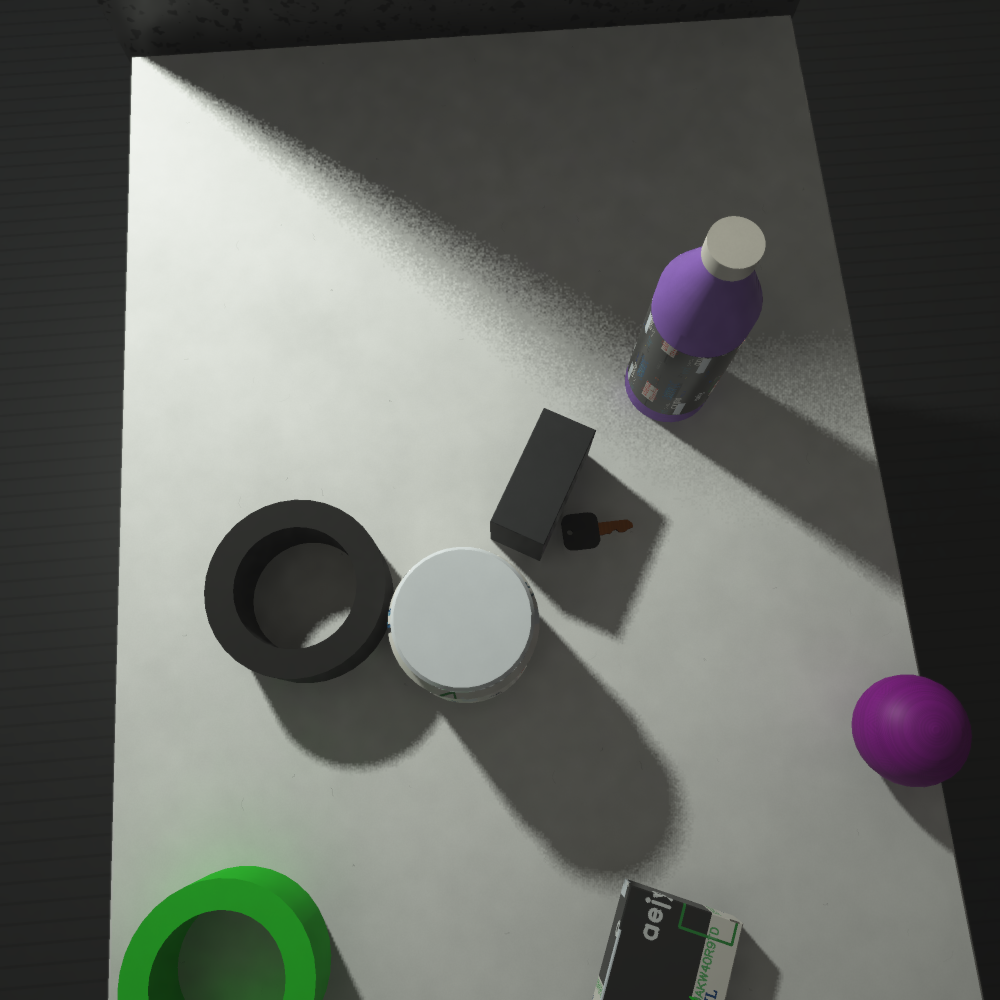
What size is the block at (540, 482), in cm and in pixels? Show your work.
Physical size ~ 9.2 cm
Edges: (511, 548), (570, 419)
Apparent size = sqrt((570 - 511)**2 + (548 - 419)**2) = 142 px
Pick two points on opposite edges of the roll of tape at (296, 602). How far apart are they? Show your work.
Physical size ~ 11.2 cm
Edges: (281, 679), (316, 501)
Apparent size = sqrt((316 - 281)**2 + (679 - 501)**2) = 181 px
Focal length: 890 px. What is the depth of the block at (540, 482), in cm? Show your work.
Distance = focal length * physical size / apparent size = 890 * 9.2 / 142 = 57.7 cm
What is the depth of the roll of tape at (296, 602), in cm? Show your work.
Distance = focal length * physical size / apparent size = 890 * 11.2 / 181 = 55.1 cm
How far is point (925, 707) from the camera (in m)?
0.519
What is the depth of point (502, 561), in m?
0.508
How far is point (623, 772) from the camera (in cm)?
57.0
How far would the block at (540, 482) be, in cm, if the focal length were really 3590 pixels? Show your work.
Distance = focal length * physical size / apparent size = 3590 * 9.2 / 142 = 232.6 cm
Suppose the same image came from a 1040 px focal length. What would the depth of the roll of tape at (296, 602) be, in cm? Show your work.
Distance = focal length * physical size / apparent size = 1040 * 11.2 / 181 = 64.4 cm
